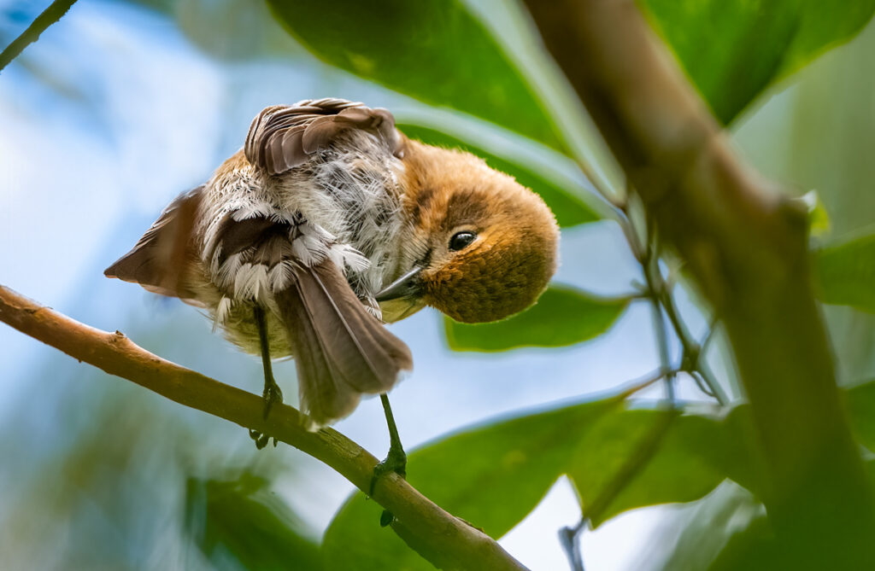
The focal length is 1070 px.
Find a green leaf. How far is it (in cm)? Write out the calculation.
Position in the image: (470, 483)
Edges: (325, 559), (622, 396)
Size in pixels = √((622 - 325)² + (559 - 396)²) = 339 px
Real size ≈ 6.2 cm
Depth = focal length × real size / size in pixels = 1070 × 6.2 / 339 = 19.6 cm
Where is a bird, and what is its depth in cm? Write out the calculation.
Position in the image: (345, 248)
Edges: (104, 273), (555, 238)
Size in pixels = √((555 - 104)² + (273 - 238)²) = 452 px
Real size ≈ 9.6 cm
Depth = focal length × real size / size in pixels = 1070 × 9.6 / 452 = 22.7 cm
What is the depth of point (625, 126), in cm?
13.6
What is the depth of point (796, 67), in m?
0.172
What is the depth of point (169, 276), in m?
0.219
